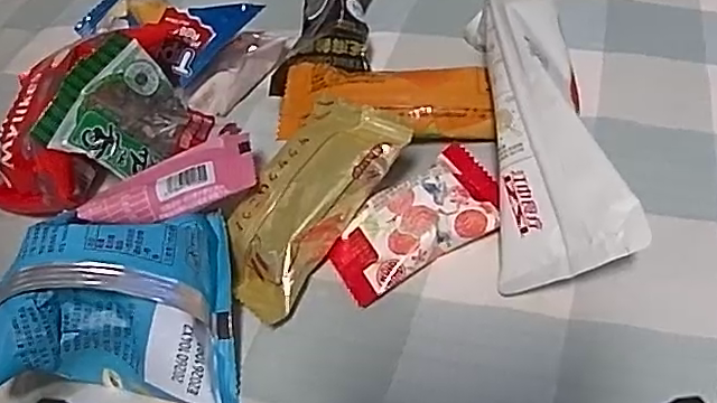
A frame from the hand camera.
Which way should the camera pan to push the white pouch seen at (574,217) further from the centre of the view, left or right?
Answer:
left
A person facing toward the camera: which side of the white pouch seen at (574,217) is the gold packet seen at (324,172) on for them, right or left?
Answer:
right
